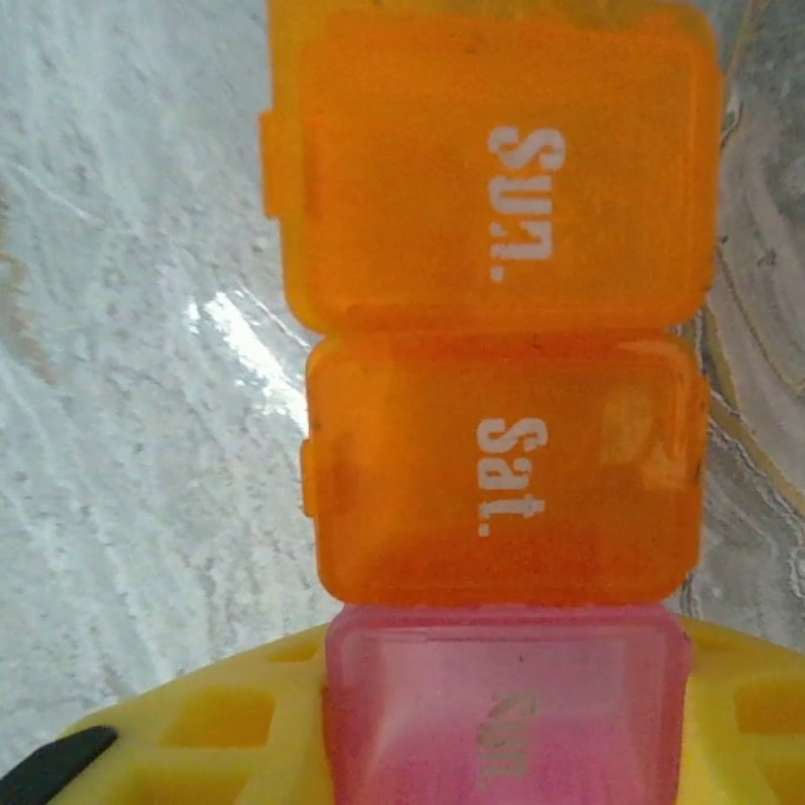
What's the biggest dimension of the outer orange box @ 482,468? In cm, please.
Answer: Estimated 4 centimetres.
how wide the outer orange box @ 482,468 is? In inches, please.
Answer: 1 inch, roughly.
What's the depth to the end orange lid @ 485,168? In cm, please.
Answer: It's 6 centimetres away.
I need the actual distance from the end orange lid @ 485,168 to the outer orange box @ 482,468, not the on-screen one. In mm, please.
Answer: roughly 29 millimetres
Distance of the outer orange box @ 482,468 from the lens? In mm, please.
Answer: The camera is 66 millimetres from the outer orange box @ 482,468.
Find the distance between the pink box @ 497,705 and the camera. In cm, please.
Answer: That's 7 centimetres.
